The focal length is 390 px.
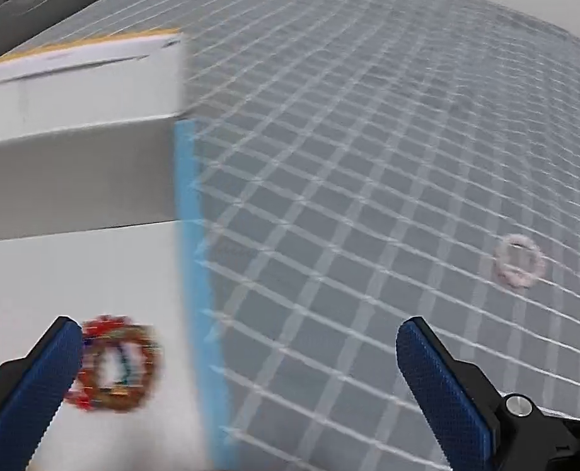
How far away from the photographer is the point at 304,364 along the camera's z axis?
28.6 cm

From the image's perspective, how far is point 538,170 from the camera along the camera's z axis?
1.629 ft

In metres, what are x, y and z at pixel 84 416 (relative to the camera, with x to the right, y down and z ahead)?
(-0.148, 0.138, 0.237)

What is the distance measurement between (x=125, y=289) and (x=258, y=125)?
264 millimetres

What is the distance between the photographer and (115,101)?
1.436 feet

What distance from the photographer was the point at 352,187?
41.4 centimetres

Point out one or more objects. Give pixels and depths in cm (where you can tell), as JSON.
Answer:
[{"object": "white cardboard box", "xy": [33, 164], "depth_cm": 25.2}, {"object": "pale pink bead bracelet", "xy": [518, 260]}]

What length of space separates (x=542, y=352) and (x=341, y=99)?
0.420 m

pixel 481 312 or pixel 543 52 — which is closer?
pixel 481 312

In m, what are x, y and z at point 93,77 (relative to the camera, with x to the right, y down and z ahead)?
(-0.247, -0.202, 0.420)

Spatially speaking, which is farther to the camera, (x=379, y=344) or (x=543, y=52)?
(x=543, y=52)

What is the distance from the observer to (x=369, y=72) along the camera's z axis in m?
0.600

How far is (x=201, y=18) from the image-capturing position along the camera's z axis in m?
0.679

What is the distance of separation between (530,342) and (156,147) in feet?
1.234

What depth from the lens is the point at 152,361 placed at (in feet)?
0.870

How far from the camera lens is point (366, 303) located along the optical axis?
32.4 cm

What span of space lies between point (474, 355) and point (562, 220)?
0.275m

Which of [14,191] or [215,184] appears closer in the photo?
[14,191]
